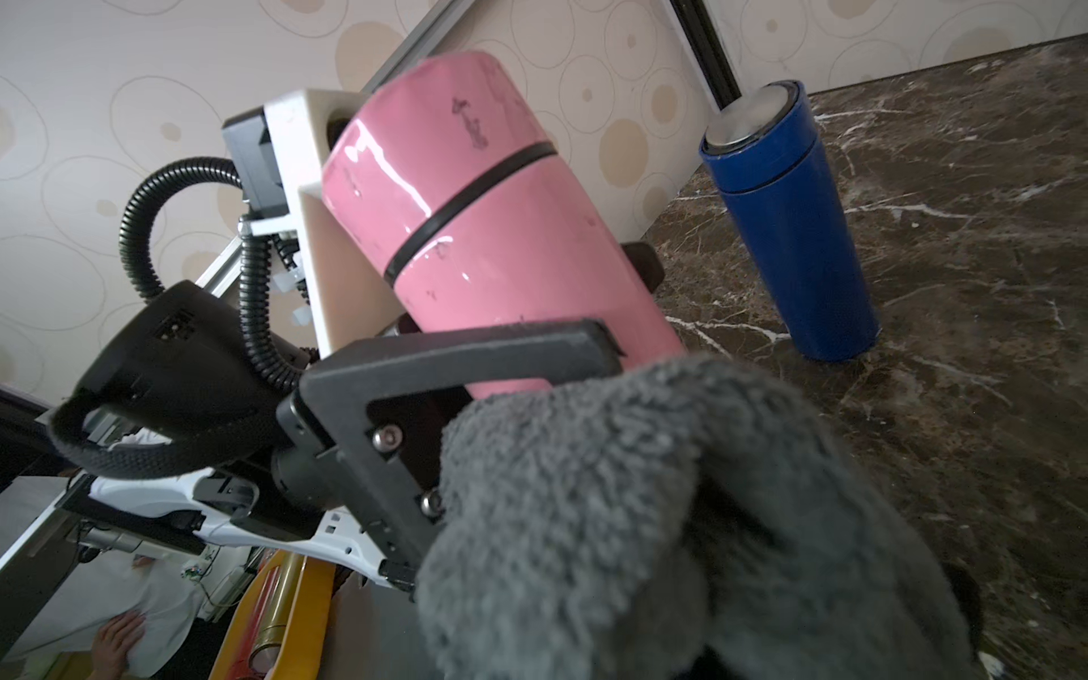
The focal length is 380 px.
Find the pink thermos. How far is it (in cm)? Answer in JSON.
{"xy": [488, 224], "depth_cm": 9.0}
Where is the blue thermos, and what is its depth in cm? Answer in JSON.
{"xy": [789, 236], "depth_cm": 26.5}
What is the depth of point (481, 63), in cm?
9.3
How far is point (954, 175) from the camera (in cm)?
36.0
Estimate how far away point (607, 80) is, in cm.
62.5
